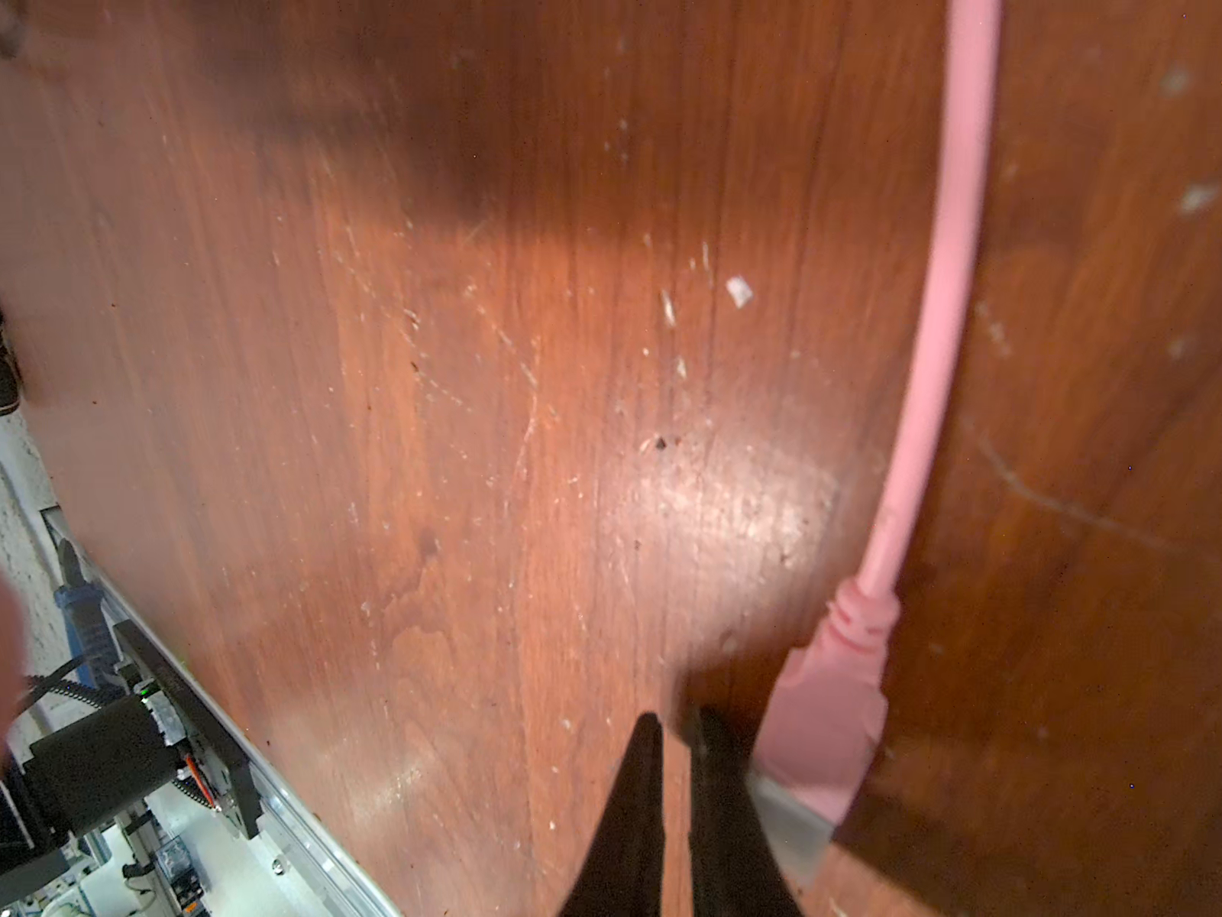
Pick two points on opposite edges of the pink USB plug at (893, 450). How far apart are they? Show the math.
Physical span ≈ 8.5 cm
Endpoints: (783, 871), (995, 67)
Span in pixels = √((995 − 783)² + (871 − 67)²) = 831 px
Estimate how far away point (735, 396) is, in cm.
7.4
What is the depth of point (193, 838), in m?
0.549
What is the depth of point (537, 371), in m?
0.094
